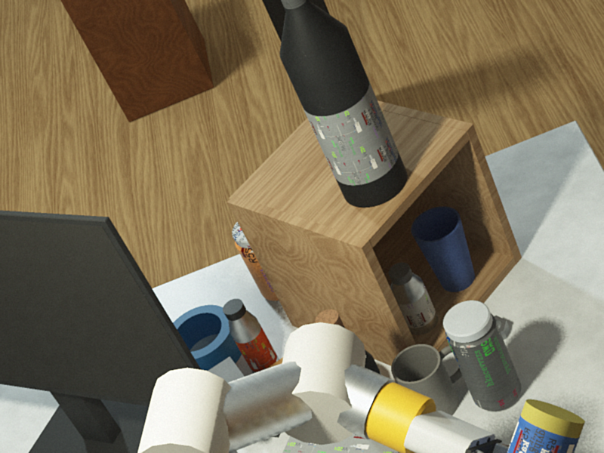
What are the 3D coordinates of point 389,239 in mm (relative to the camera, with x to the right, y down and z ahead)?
(131, 20, 2136)

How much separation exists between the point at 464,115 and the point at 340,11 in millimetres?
711

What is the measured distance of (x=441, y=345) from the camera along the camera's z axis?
1.942 meters

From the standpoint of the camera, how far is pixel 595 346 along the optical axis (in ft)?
6.107

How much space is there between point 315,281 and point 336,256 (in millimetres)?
107

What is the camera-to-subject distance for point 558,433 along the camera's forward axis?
133.8cm

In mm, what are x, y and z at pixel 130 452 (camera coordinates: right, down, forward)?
(-241, 318, 2011)

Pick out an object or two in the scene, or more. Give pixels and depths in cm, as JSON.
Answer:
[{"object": "bottle", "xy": [249, 336], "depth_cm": 198.2}, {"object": "mug", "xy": [427, 375], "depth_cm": 189.1}]

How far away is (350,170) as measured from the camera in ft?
5.860

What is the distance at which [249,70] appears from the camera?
4022 mm

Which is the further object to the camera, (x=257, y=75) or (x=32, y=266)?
(x=257, y=75)

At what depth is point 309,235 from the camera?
184.5cm

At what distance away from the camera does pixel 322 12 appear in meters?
1.685

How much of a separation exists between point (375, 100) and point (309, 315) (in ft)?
1.299

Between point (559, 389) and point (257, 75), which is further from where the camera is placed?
point (257, 75)

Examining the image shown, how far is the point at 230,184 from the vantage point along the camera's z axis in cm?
366.1

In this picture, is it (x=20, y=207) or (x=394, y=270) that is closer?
(x=394, y=270)

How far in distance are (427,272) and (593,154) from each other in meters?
0.317
